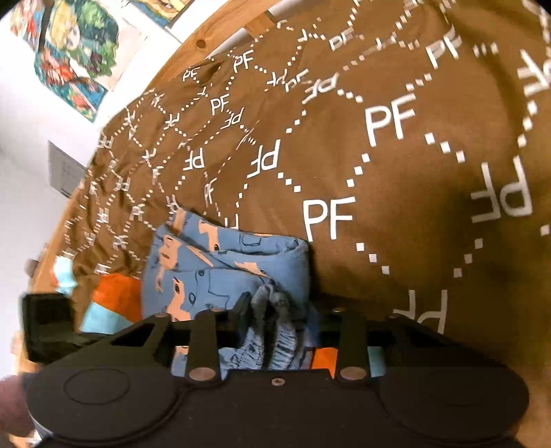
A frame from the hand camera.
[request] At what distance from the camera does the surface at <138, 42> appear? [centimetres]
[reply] 39.7 centimetres.
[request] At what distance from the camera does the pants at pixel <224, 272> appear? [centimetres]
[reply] 16.6 centimetres.
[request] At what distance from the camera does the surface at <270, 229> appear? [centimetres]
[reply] 17.7 centimetres.
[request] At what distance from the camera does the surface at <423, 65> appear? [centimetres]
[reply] 11.6 centimetres.
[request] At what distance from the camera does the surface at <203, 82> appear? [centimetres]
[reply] 36.0 centimetres.
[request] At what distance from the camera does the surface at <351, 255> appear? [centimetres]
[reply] 13.7 centimetres.
